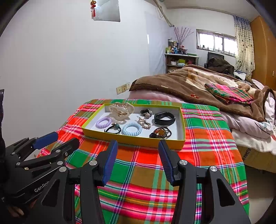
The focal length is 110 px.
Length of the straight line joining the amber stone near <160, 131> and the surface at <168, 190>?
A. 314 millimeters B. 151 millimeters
B
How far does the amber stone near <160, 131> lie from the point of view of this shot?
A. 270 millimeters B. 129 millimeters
A
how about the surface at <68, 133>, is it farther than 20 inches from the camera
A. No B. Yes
A
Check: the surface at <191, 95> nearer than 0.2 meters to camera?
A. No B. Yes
A
